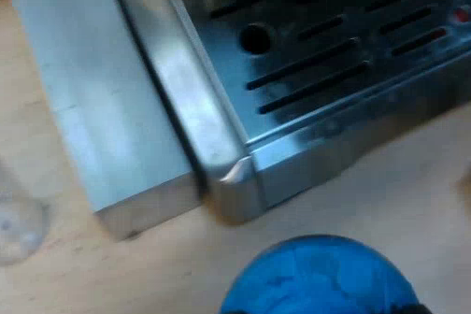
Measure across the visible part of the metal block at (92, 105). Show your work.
Real size ≈ 5.2 cm
Opposite edges: (56, 121), (150, 80)
Size in the image = √((150 - 56)² + (121 - 80)²) = 103 px
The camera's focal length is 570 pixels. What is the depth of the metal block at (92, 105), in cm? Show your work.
Distance from the camera = focal length · real size / size in the image = 570 · 5.2 / 103 = 28.8 cm
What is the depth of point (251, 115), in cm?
29.5
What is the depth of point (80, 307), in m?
0.315
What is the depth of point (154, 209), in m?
0.310
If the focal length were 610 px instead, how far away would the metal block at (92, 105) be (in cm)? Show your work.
Distance from the camera = focal length · real size / size in the image = 610 · 5.2 / 103 = 30.8 cm
